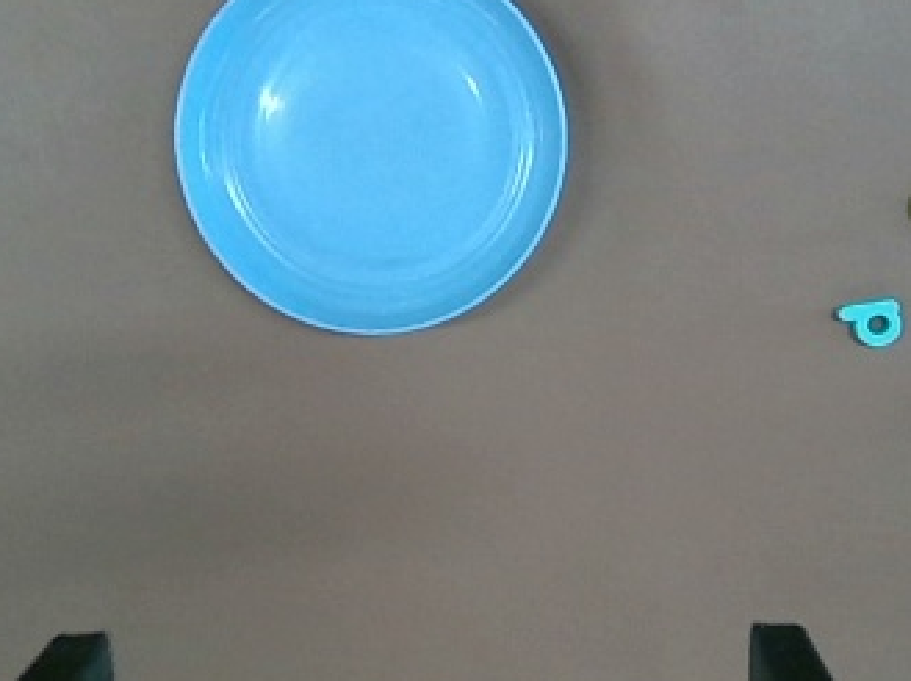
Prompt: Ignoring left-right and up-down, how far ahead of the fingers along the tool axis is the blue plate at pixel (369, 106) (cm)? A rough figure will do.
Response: Approx. 40cm

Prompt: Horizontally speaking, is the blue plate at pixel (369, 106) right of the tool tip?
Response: No

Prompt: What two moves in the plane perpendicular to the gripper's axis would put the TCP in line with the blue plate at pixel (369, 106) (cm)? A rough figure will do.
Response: Left by 6cm, up by 10cm

